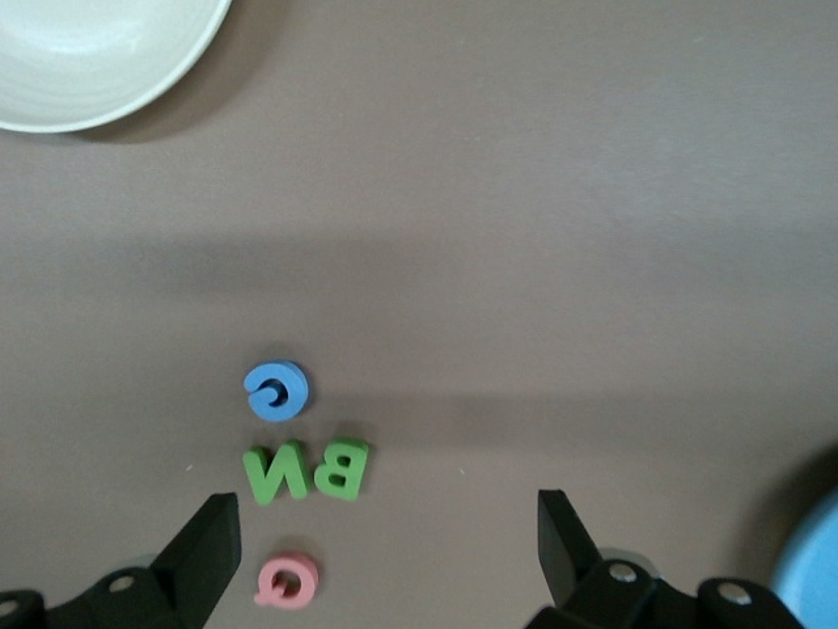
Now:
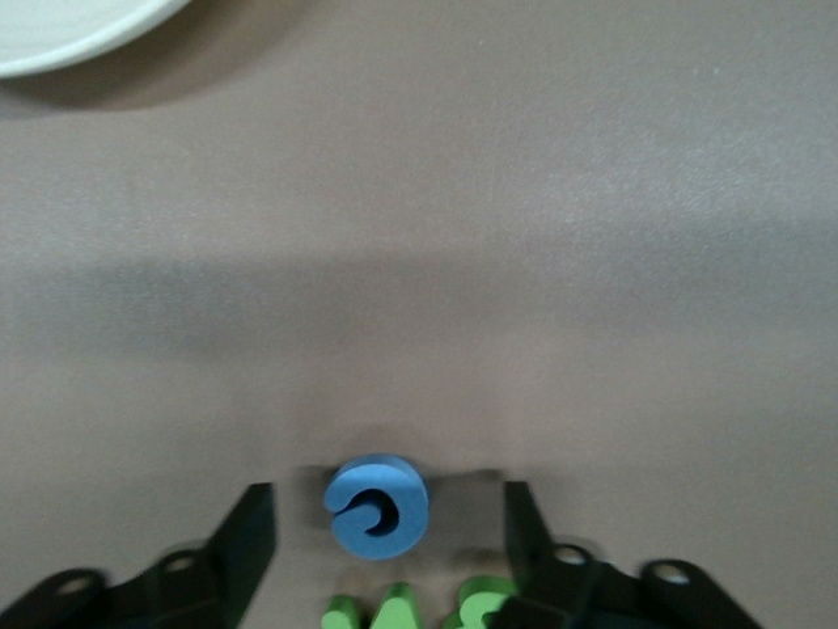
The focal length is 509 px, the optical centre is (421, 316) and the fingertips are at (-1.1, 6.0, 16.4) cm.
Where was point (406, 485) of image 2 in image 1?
[292, 376]
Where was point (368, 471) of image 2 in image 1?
[270, 367]
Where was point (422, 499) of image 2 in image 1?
[302, 385]
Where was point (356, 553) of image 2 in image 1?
[263, 417]
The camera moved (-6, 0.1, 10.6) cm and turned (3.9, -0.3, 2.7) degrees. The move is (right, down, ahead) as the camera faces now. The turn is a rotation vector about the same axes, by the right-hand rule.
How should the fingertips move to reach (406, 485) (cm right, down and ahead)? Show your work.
In image 1: (292, 376)
Lens distortion: small
Without the rotation = (292, 376) rotated by (-3.9, 0.3, -2.7) degrees = (297, 417)
Shift in x = 297 − 406 = -109 px
Pixels from centre = 297 − 421 = -124 px
Depth = (focal length × move right − pixels from centre × move ahead) / shift = (509 × (-6) − (-124) × 10.6) / (-109) = (-3054 − (-1314.4)) / (-109) = -1739.6 / (-109) = 16.0 cm
Right of the camera = (x − centre x) × depth / focal length = (406 − 421) × 16.0 / 509 = -0.5 cm
Down from the camera = (y − centre y) × depth / focal length = (485 − 316) × 16.0 / 509 = 5.3 cm
From the fingertips = (right, down, depth) − fingertips = (-0.5, 5.3, 16.0) − (-1.1, 6.0, 16.4) = (0.6, -0.7, -0.4) cm
Between the fingers? yes
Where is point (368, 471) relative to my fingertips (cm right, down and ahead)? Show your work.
In image 1: (270, 367)
Lens distortion: small
Without the rotation = (270, 367) rotated by (-3.9, 0.3, -2.7) degrees = (275, 409)
Shift in x = 275 − 368 = -93 px
Pixels from centre = 275 − 421 = -146 px
Depth = (focal length × move right − pixels from centre × move ahead) / shift = (509 × (-6) − (-146) × 10.6) / (-93) = (-3054 − (-1547.6)) / (-93) = -1506.4 / (-93) = 16.2 cm
Right of the camera = (x − centre x) × depth / focal length = (368 − 421) × 16.2 / 509 = -1.7 cm
Down from the camera = (y − centre y) × depth / focal length = (471 − 316) × 16.2 / 509 = 4.9 cm
From the fingertips = (right, down, depth) − fingertips = (-1.7, 4.9, 16.2) − (-1.1, 6.0, 16.4) = (-0.6, -1.1, -0.2) cm
Between the fingers? maybe
